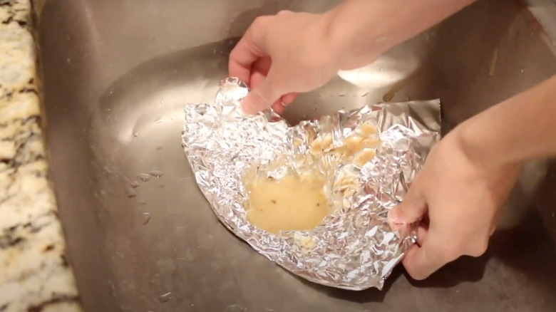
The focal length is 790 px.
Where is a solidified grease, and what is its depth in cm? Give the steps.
Pixel: (286, 203)
Endpoints: (246, 204), (327, 201)
Size in pixels = sqrt((327 - 246)^2 + (204 - 201)^2) = 81 px
True size ≈ 8.2 cm
Distance = focal length * true size / size in pixels = 790 * 8.2 / 81 = 80.0 cm
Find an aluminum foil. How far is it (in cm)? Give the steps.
Pixel: (293, 150)
Endpoints: (182, 137), (413, 234)
Size in pixels = sqrt((413 - 182)^2 + (234 - 137)^2) = 251 px
True size ≈ 25.8 cm
Distance = focal length * true size / size in pixels = 790 * 25.8 / 251 = 81.2 cm
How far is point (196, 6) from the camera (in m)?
0.87
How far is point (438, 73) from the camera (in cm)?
87.0
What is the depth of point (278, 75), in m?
0.78
